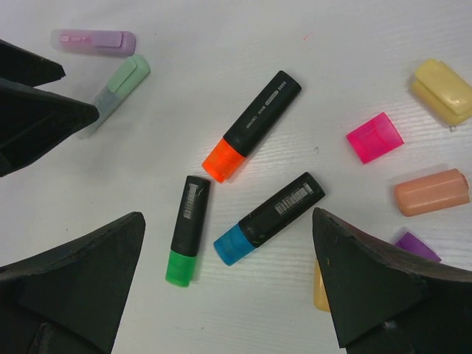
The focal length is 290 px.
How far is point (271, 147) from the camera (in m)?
0.25
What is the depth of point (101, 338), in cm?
10.2
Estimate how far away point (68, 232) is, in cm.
35.0
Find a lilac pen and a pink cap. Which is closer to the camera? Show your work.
Lilac pen: at (116, 43), depth ≈ 28.7 cm
Pink cap: at (376, 138), depth ≈ 20.3 cm
Comparison: 20.3 < 28.7
Closer to the camera: pink cap
